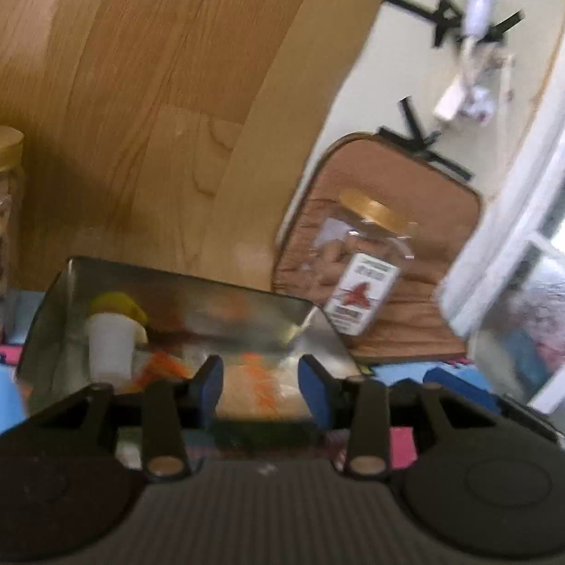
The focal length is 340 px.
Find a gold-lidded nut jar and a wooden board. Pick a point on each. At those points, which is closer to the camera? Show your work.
Gold-lidded nut jar: at (361, 248), depth ≈ 33.1 cm
Wooden board: at (134, 78), depth ≈ 25.2 cm
Comparison: 25.2 < 33.1
Closer to the camera: wooden board
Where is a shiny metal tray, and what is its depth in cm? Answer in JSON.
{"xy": [198, 319], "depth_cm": 26.1}
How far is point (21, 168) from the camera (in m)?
0.194
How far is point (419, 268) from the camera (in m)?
0.535
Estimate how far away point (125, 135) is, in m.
0.283
